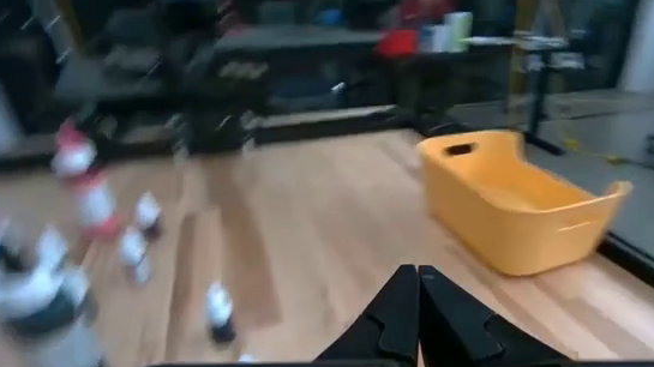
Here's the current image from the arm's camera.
Q1. Should the hand be moved left or right to match up with the yellow bin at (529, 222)?
A1. Right.

Q2. Does the tiny white-capped bottle at (149, 210) lie left or right of the jaws?
A2. Left.

Q3. Tell me the sideways distance I'd have to cover to line up with the small bottle at (217, 298).
A3. Left 130 mm.

